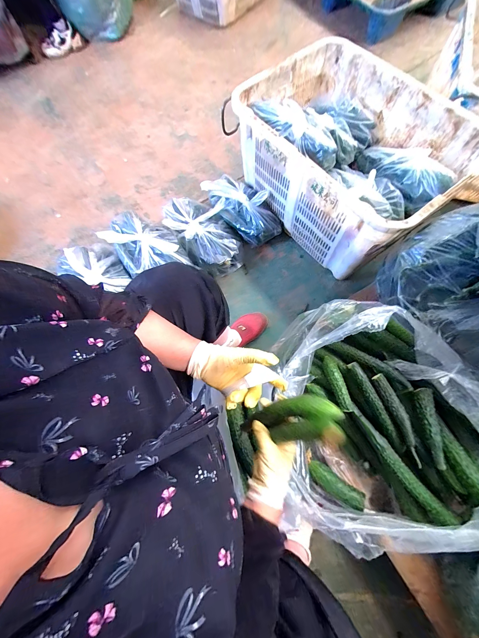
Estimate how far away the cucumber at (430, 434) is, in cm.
49.6
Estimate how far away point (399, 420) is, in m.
0.494
